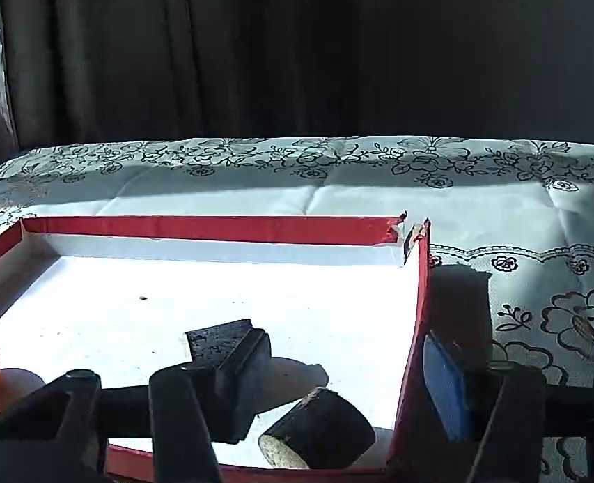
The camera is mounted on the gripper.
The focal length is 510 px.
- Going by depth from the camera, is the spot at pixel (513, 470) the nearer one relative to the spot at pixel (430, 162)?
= yes
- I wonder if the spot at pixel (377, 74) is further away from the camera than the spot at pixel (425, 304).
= yes
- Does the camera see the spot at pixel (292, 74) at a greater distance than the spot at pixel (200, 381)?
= yes
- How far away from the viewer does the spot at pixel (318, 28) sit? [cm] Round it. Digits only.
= 120
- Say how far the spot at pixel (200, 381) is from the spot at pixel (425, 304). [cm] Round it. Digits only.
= 18
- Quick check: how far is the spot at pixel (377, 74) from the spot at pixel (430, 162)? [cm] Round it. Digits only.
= 82
